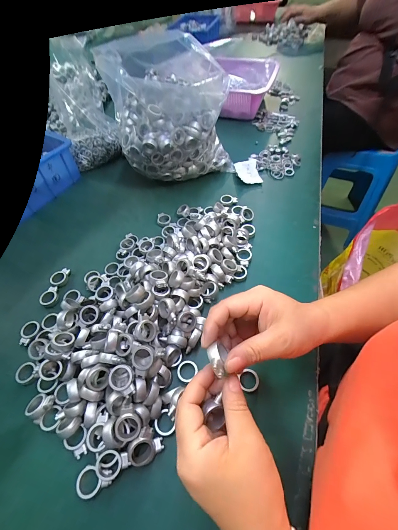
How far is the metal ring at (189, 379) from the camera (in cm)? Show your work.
Endpoints: (187, 360), (187, 383)
True size: about 2.9 cm
Size in pixels = 383 - 360 = 23 px
Focal length: about 250 px
Depth = focal length * true size / size in pixels = 250 * 2.9 / 23 = 31.5 cm
